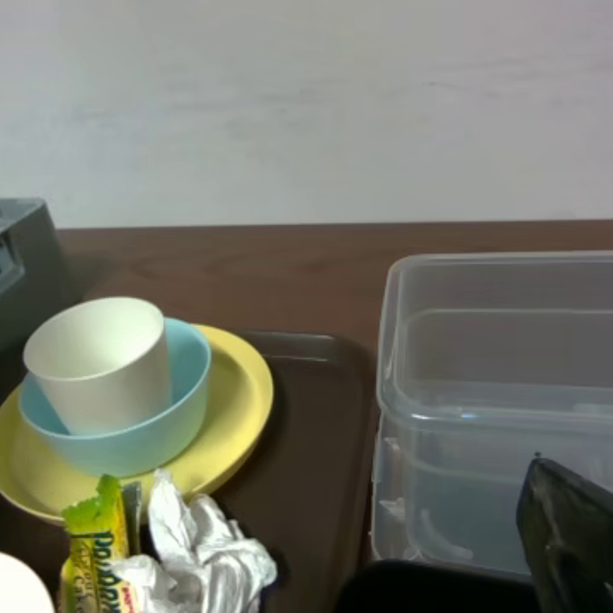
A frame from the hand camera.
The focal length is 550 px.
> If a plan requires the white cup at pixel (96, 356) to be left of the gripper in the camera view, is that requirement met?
Yes.
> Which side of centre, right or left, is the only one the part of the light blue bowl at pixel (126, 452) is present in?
Left.
